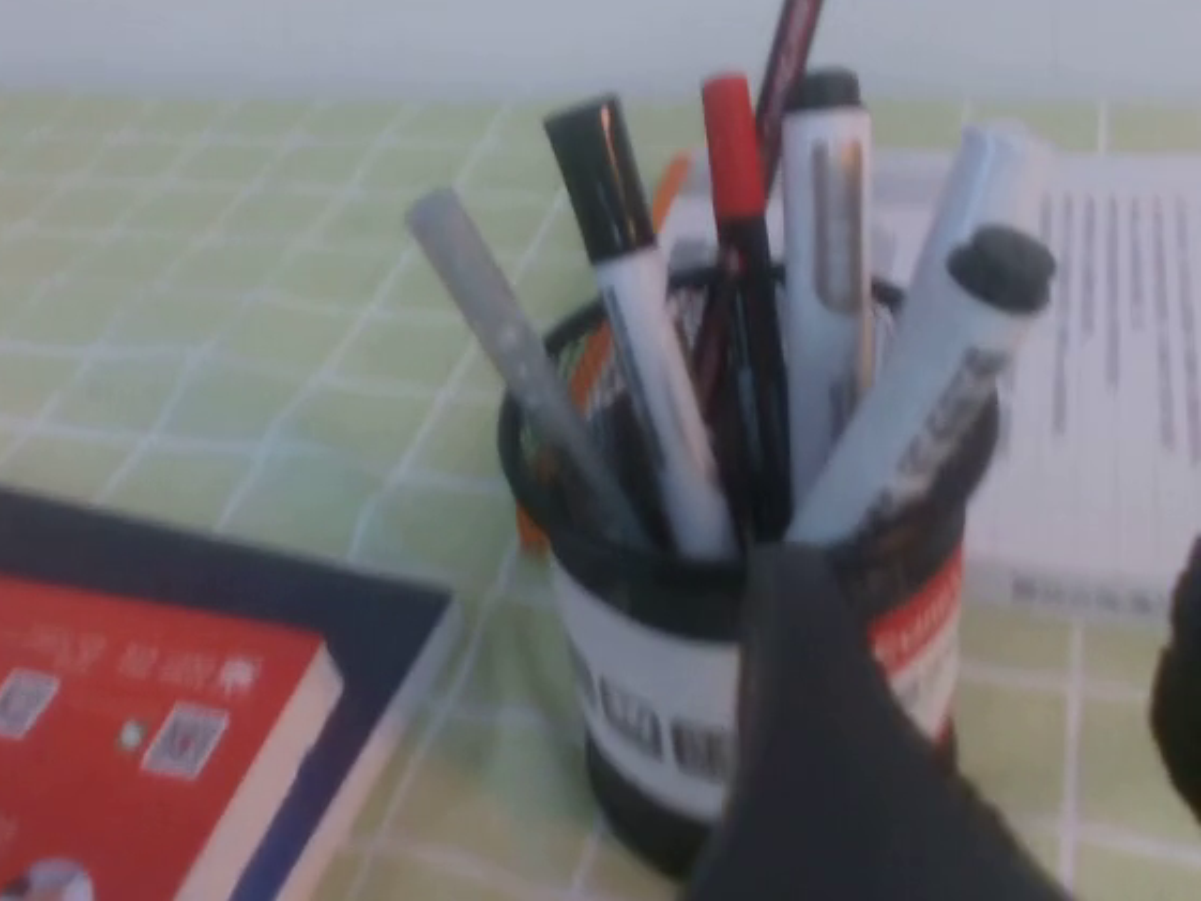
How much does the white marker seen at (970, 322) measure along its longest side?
The longest side of the white marker seen at (970, 322) is approximately 2.4 in.
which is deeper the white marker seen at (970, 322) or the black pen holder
Of the pair the white marker seen at (970, 322) and the black pen holder, the one farther out is the black pen holder.
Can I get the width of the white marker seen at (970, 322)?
The white marker seen at (970, 322) is roughly 0.6 in across.
